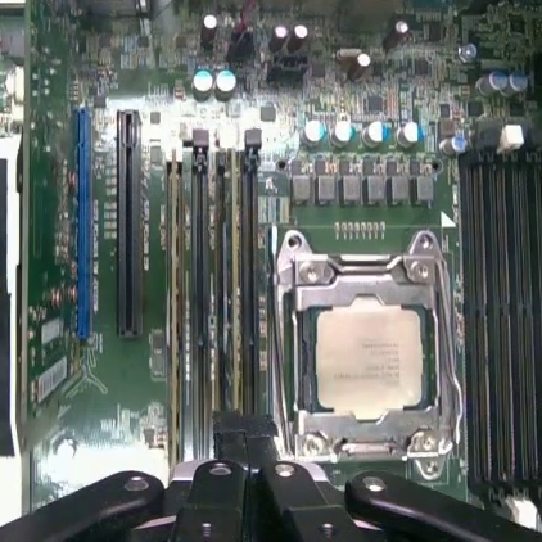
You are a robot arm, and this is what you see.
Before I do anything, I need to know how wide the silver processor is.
Around 4.4 cm across.
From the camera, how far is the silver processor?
Its depth is about 20.4 cm.
